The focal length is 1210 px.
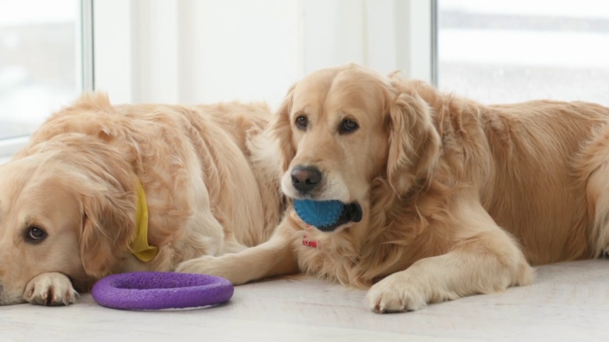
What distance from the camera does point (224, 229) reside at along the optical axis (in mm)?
3195

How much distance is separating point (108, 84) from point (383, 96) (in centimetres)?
334

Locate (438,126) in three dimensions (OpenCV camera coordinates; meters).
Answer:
(0.34, -0.11, 3.09)

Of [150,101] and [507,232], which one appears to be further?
[150,101]

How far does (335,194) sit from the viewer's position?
2822mm

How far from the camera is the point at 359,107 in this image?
9.40ft

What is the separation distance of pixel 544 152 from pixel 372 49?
2.76 metres

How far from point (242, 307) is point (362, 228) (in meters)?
0.39

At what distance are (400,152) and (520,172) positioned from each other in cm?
46

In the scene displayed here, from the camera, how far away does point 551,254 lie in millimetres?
3293

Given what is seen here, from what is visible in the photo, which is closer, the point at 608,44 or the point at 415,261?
the point at 415,261

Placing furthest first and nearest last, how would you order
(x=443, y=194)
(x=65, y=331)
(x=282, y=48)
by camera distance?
1. (x=282, y=48)
2. (x=443, y=194)
3. (x=65, y=331)

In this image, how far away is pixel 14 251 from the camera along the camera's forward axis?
2756 mm

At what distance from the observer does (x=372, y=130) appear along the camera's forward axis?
2899 millimetres

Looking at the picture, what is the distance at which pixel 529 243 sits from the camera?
325 cm

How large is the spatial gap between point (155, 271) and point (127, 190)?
213 mm

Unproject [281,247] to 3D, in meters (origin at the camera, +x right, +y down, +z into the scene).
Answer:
(-0.06, 0.20, 3.12)

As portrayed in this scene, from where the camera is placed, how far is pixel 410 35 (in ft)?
20.4

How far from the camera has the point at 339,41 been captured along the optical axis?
593cm

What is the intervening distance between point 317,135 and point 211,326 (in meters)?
0.53

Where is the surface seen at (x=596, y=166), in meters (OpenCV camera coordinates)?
(0.78, -0.01, 3.30)

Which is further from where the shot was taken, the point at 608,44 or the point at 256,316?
the point at 608,44

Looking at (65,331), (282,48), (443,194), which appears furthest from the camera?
(282,48)
